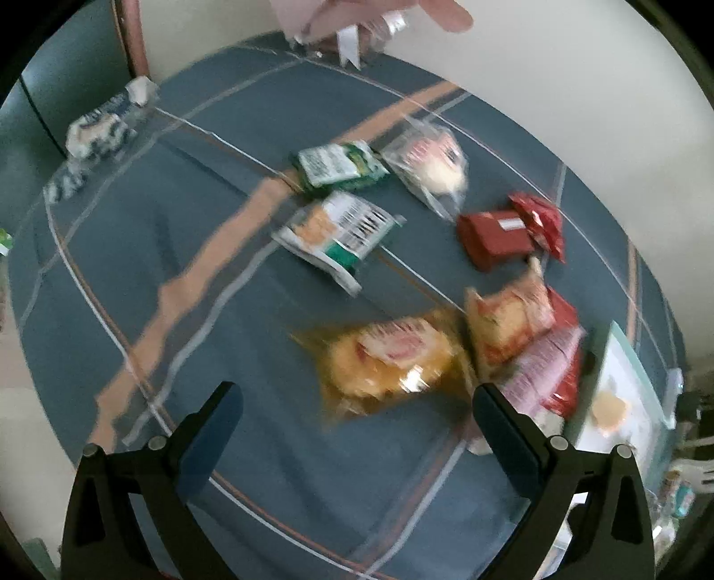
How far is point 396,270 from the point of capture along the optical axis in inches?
7.65

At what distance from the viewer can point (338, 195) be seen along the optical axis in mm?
179

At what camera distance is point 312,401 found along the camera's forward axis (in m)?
0.160

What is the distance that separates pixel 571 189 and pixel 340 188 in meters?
0.349

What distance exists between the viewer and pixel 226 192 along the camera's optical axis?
7.59 inches

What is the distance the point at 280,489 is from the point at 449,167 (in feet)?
0.850

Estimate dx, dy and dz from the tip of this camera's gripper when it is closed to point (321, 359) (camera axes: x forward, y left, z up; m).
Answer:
(0.037, 0.021, 0.002)

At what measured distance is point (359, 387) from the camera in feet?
0.418

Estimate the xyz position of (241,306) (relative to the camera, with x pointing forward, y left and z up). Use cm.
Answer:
(16.9, 7.5, 0.0)

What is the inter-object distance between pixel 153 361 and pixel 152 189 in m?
0.158

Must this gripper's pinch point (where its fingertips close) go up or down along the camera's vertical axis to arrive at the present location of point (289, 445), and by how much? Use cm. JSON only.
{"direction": "down", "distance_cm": 4.9}

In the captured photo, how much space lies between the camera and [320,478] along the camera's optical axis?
0.475 ft

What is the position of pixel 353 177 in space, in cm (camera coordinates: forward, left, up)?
(19.1, 0.2, 9.8)

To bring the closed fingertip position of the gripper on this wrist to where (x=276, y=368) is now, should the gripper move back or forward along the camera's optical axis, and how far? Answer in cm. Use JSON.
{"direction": "forward", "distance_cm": 3.1}

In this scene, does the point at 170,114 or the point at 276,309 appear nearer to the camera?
the point at 276,309

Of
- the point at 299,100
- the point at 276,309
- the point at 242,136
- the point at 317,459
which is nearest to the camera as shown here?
the point at 317,459

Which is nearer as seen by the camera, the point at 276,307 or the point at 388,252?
the point at 276,307

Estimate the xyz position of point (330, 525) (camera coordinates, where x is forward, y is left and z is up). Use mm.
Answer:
(135, 16, -141)

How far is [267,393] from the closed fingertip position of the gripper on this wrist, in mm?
62

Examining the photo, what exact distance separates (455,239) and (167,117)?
364mm

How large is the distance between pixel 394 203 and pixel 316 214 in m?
0.074

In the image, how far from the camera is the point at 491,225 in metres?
0.196

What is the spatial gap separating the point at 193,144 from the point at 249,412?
0.841ft

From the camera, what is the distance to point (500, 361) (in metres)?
0.158

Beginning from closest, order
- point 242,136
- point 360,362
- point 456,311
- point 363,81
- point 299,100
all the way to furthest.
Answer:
point 360,362 → point 456,311 → point 242,136 → point 299,100 → point 363,81

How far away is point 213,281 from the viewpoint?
0.170 meters

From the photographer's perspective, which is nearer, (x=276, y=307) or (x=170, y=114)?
(x=276, y=307)
